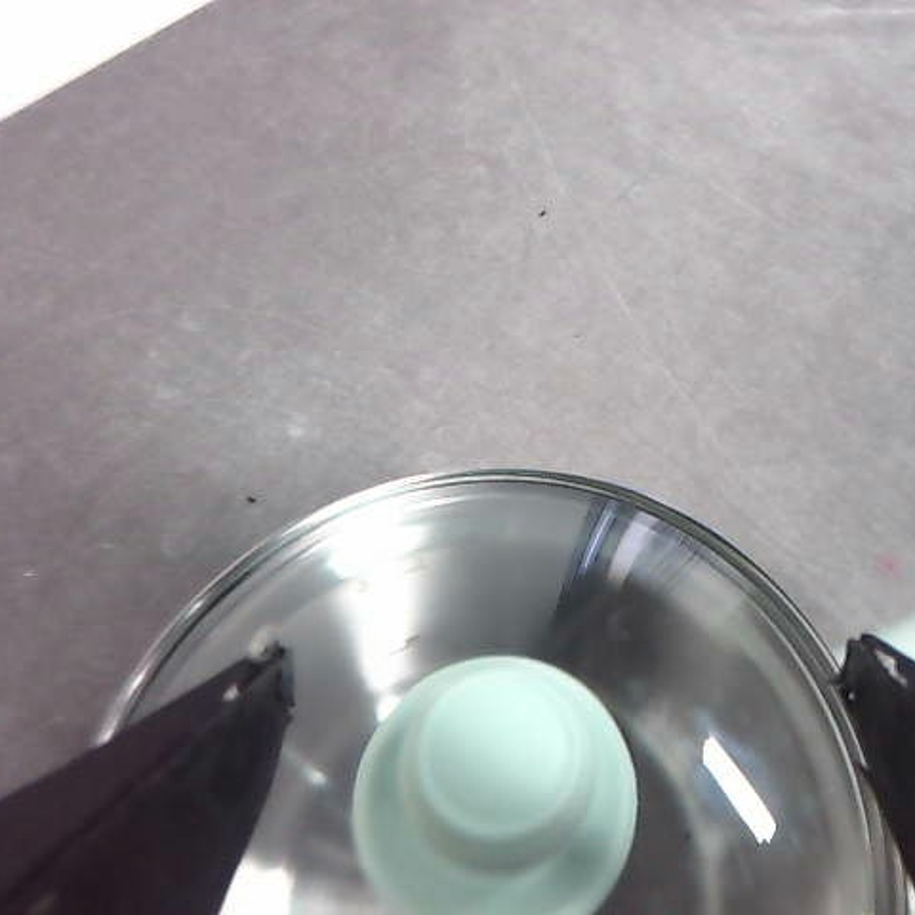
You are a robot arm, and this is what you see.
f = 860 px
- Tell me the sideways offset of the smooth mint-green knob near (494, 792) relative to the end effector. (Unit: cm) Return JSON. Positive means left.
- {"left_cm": 1.3}
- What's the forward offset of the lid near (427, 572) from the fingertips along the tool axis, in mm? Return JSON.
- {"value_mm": 73}
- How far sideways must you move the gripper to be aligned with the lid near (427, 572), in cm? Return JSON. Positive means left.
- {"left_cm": 3.4}
